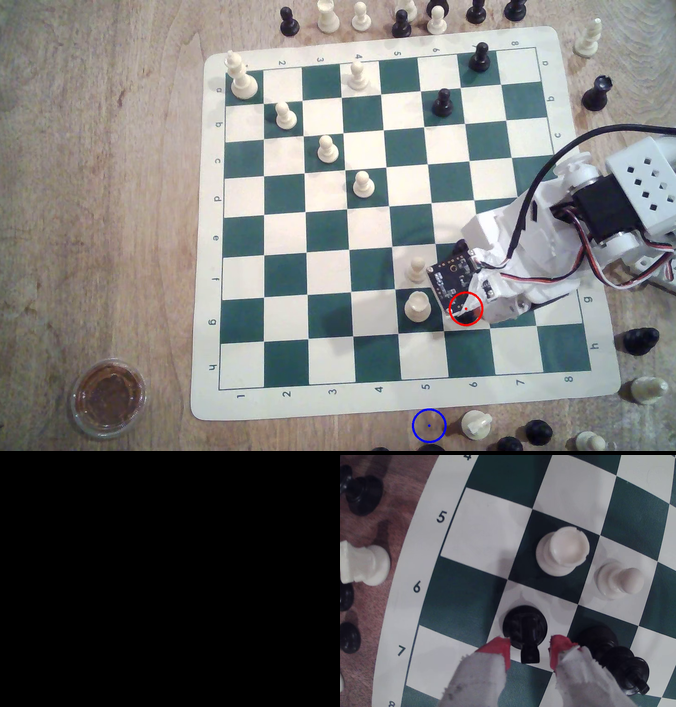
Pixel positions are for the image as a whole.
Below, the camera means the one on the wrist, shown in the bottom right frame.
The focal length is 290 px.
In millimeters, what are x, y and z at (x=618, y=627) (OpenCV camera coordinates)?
(59, 25, 143)

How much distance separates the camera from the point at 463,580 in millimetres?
145

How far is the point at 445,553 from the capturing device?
5.70 inches

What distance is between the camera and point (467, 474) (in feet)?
0.474

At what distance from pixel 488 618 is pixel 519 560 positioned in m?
0.033

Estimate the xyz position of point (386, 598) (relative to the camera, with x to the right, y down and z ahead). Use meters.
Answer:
(-0.068, 0.009, 0.146)

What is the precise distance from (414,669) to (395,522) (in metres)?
0.083

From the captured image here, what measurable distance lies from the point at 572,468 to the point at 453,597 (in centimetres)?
9.4

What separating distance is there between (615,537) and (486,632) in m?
0.084

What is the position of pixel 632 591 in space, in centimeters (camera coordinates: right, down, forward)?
(5.4, 0.5, 11.6)

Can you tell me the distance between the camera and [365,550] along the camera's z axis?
129mm

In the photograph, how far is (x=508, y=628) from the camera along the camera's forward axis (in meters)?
0.133

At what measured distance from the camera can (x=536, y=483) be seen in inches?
5.66

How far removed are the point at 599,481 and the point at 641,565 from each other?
0.052 m

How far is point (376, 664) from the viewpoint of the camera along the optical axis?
146 millimetres

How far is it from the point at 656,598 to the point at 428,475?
0.145 metres

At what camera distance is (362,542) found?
147 mm

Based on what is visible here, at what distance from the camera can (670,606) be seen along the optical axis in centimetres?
14.3
